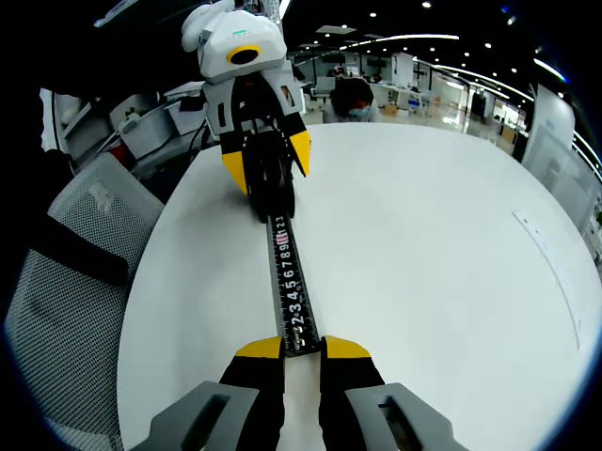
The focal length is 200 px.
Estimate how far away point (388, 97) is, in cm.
341.0
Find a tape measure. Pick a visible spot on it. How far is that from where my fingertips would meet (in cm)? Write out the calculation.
Where the fingertips would meet: at (308, 331), depth ≈ 12.5 cm
Tape measure: at (297, 329), depth ≈ 12.5 cm
Ahead = object depth − fingertip depth = 12.5 − 12.5 = 0.0 cm
Right of the fingertips ≈ -0.7 cm
Down from the fingertips ≈ -0.2 cm
Straight-line distance = √(ahead² + right² + down²) = √(0.0² + (-0.7)² + (-0.2)²) = 0.7 cm
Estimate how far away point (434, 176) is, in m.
0.26
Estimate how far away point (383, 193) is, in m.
0.23
